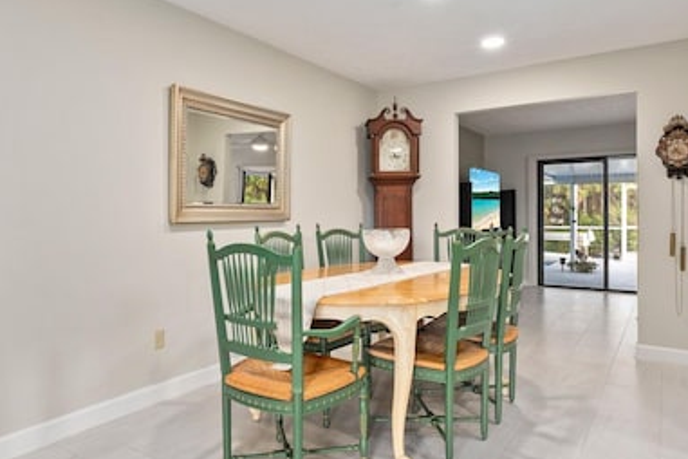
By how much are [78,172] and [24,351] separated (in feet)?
2.99

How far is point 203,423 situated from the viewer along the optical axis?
8.83ft

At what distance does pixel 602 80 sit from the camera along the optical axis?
4.28 metres

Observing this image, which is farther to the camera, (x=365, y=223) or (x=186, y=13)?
(x=365, y=223)

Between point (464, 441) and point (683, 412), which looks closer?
point (464, 441)

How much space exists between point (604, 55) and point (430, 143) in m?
1.60

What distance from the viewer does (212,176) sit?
11.0 ft

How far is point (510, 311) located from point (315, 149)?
218 centimetres

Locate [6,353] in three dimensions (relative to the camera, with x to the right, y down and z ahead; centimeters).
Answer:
(-157, 57, 225)

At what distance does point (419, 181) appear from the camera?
511 cm

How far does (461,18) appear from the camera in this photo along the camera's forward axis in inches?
135

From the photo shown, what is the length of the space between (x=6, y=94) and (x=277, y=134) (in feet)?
6.69

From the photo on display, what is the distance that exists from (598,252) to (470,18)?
5.60 metres

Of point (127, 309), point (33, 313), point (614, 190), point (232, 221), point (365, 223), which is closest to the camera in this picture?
point (33, 313)

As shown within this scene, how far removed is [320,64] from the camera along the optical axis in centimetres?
439

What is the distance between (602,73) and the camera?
14.0ft

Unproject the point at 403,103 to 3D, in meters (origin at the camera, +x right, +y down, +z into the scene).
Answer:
(0.59, -1.30, 5.22)

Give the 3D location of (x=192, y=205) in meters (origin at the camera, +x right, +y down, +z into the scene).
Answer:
(-0.99, -0.16, 3.18)

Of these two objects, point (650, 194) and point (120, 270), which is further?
point (650, 194)

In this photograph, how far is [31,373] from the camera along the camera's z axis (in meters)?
2.35

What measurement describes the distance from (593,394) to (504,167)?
17.8 ft

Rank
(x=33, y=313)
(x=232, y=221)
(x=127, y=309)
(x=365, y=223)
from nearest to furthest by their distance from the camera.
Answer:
(x=33, y=313)
(x=127, y=309)
(x=232, y=221)
(x=365, y=223)

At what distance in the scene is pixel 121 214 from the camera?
2756mm
